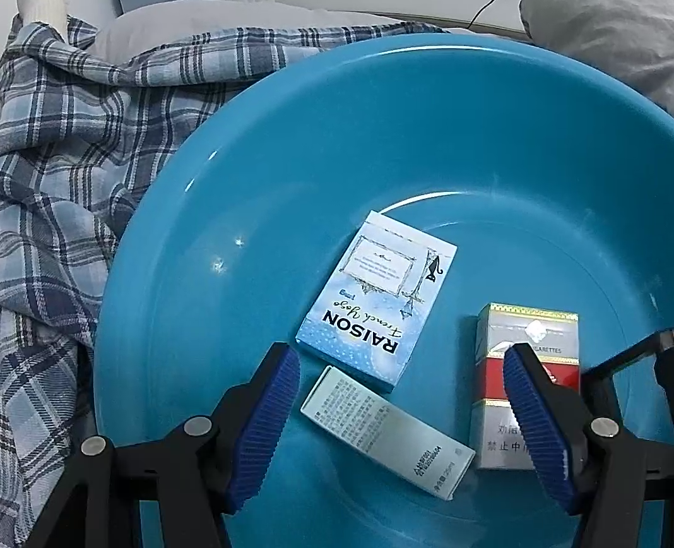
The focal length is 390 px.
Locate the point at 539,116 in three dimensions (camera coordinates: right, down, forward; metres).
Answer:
(0.127, -0.101, 0.209)

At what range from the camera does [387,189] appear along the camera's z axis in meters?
0.234

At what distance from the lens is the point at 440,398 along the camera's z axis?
0.194 metres

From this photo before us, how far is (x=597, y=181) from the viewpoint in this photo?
215 mm

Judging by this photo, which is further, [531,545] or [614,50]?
[614,50]

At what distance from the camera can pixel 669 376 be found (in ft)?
0.385

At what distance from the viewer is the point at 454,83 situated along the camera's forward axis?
203mm

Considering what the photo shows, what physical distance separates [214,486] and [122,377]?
6.7cm

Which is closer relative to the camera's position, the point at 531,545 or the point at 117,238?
the point at 531,545

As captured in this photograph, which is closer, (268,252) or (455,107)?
(268,252)

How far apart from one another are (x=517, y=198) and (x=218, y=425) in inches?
9.44

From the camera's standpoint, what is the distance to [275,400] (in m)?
0.100

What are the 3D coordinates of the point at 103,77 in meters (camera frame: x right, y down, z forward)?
(-0.182, -0.138, 0.224)

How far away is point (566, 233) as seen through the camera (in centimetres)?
23.4

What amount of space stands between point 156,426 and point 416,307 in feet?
0.446

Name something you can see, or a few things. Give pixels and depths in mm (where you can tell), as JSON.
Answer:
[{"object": "blue basin", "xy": [289, 176], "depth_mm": 190}, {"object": "pale blue RAISON cigarette pack", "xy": [380, 305], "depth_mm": 197}, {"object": "slim grey-white box", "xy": [387, 432], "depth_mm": 165}, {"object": "plaid blanket", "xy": [24, 201]}, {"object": "red-and-white cigarette pack", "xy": [493, 381]}]

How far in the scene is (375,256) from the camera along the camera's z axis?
20.9 centimetres

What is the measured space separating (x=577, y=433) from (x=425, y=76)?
19.8 cm
